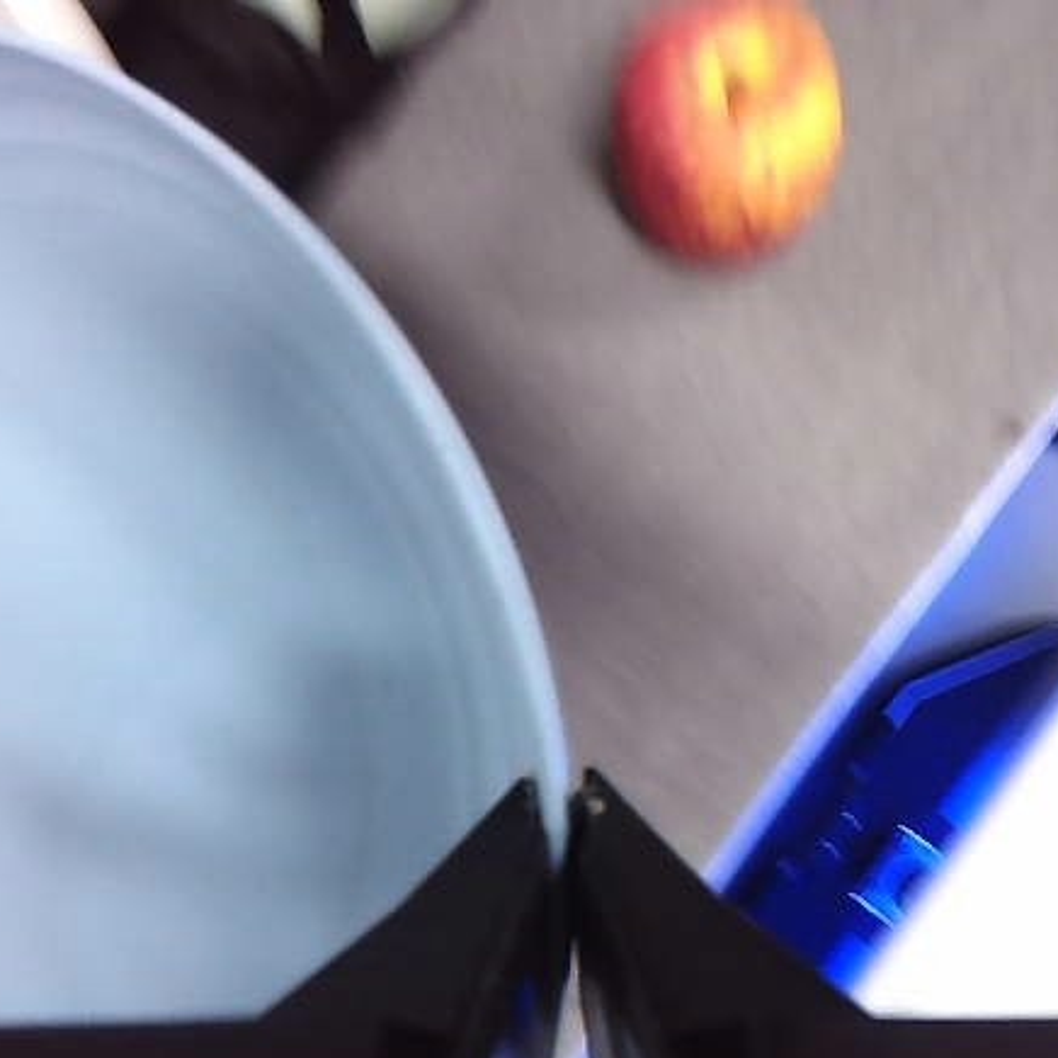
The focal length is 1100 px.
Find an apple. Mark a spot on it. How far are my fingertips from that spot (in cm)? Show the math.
Where the fingertips would meet: at (561, 806), depth ≈ 13.3 cm
Apple: at (729, 86), depth ≈ 31.0 cm
Ahead = object depth − fingertip depth = 31.0 − 13.3 = 17.7 cm
Right of the fingertips ≈ 4.7 cm
Down from the fingertips ≈ -16.6 cm
Total distance = √(ahead² + right² + down²) = √(17.7² + 4.7² + (-16.6)²) = 24.7 cm
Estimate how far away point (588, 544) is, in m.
0.35
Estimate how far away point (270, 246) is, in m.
0.14
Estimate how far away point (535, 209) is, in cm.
38.2
